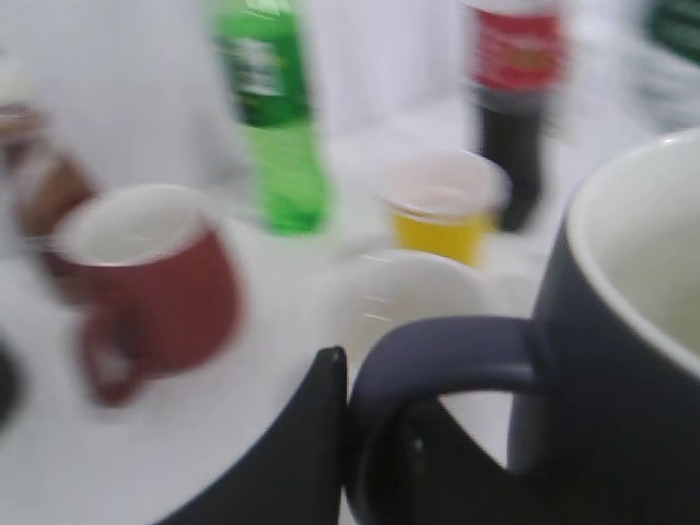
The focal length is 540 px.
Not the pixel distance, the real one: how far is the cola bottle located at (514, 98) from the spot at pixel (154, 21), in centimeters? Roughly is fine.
Close to 27cm.
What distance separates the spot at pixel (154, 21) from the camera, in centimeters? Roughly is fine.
It's about 41cm away.
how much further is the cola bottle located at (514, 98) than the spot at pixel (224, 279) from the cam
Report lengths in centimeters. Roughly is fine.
About 5cm.
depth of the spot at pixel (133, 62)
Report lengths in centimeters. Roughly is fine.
Roughly 41cm from the viewpoint.
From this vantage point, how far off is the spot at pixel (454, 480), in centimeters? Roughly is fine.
7cm.
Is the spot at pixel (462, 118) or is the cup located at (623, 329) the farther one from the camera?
The farther one is the spot at pixel (462, 118).
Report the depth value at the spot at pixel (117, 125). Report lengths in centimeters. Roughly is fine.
That's 43cm.
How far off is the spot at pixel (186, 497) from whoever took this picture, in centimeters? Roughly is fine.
It's roughly 26cm from the lens.
